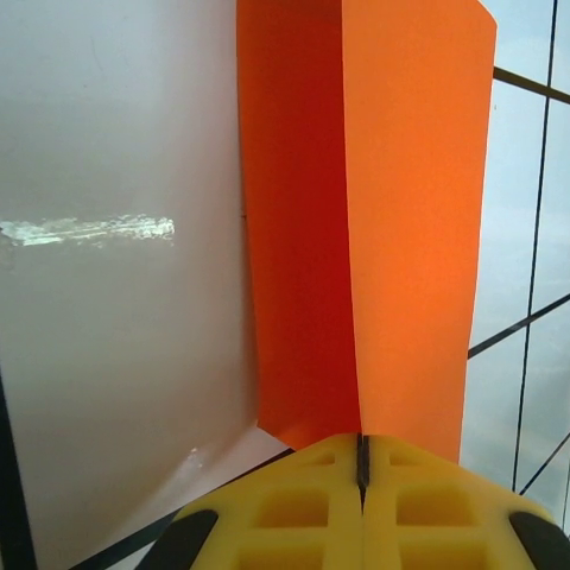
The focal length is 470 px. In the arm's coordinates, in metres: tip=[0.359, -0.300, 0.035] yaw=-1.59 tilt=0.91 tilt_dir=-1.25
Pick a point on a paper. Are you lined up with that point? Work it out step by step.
Paper: pixel (407, 215)
Spot straight below the gripper: (280, 421)
Offset right in the picture ≈ 0.030 m
Offset up in the picture ≈ 0.047 m
Picture right, in the arm's axes = (cos(yaw), sin(yaw)) = (cos(-1.59), sin(-1.59)) = (-0.019, -1.000)
Picture up, in the arm's axes = (-sin(yaw), cos(yaw)) = (1.000, -0.019)
Move = offset right · picture right + offset up · picture up = 0.030 · (-0.019, -1.000) + 0.047 · (1.000, -0.019) = (0.046, -0.031) m
Goal = tip + move = (0.359, -0.300) + (0.046, -0.031) = (0.405, -0.331) m
Length of the move = √(0.046² + (-0.031)²) = 0.055 m
Lined up (within 0.02 m)? 0.055 ≥ 0.02, so no
